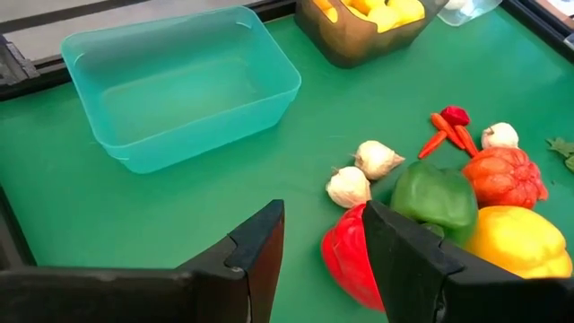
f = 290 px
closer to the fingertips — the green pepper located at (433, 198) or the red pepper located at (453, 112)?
The green pepper
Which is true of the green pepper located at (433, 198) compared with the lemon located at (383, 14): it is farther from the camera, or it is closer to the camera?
Closer
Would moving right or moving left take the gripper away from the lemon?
Left
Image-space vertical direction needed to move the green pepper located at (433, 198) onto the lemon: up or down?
Up
